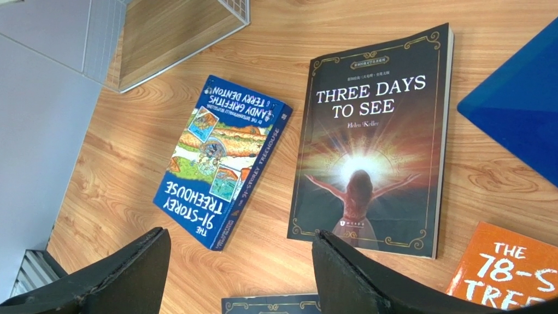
Query: Suppose wrapping paper unrolled sideways across the frame reached the blue Treehouse book seen at x=222, y=160 first and the orange Treehouse book seen at x=522, y=271 second. Which edge, right or left, did it start at?
Result: Left
Query: If the orange Treehouse book seen at x=522, y=271 rolls and bumps the blue Treehouse book seen at x=222, y=160, does the blue Treehouse book seen at x=222, y=160 get pushed right or left as the camera sees it?
Result: Left
